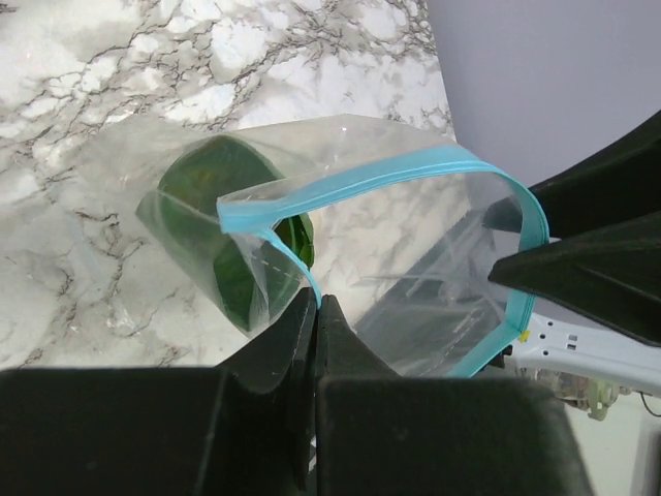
Report the depth value at pixel (157,269). Measure in m. Answer in a sentence.
Answer:
Pixel (157,269) sits 0.33 metres from the camera.
Which is the far one, pixel (581,328) or pixel (24,467)? Answer in a sentence.
Answer:
Of pixel (581,328) and pixel (24,467), the more remote from the camera is pixel (581,328).
Pick the farther one: pixel (510,222) or pixel (5,278). Answer in a sentence.
Answer:
Of pixel (510,222) and pixel (5,278), the camera is farther from pixel (5,278).
What's the depth to pixel (477,133), in m? Answer in a sentence.
Answer:
Pixel (477,133) is at a depth of 0.70 metres.
What's the camera's distance to pixel (577,328), in m? Answer in a sentence.
Answer:
From the viewpoint of this photo, pixel (577,328) is 0.44 metres away.
